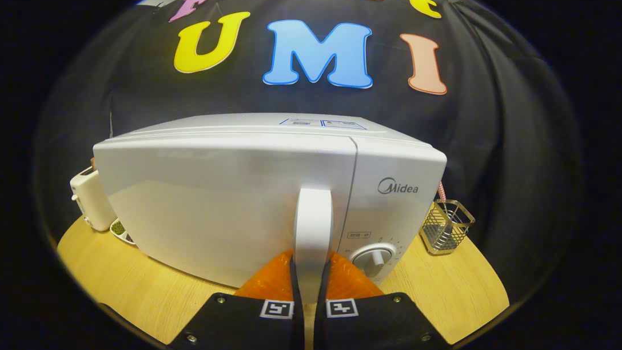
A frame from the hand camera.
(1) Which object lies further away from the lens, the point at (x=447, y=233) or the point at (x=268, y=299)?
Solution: The point at (x=447, y=233) is further away.
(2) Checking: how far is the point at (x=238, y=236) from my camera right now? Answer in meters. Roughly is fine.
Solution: The camera is 0.14 metres from the point at (x=238, y=236).
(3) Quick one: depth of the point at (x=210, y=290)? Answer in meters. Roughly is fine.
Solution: Approximately 0.19 metres.
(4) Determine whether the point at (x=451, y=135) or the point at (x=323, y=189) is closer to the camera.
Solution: The point at (x=323, y=189) is nearer the lens.
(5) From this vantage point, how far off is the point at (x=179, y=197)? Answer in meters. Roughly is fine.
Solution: The point at (x=179, y=197) sits about 0.12 metres away.
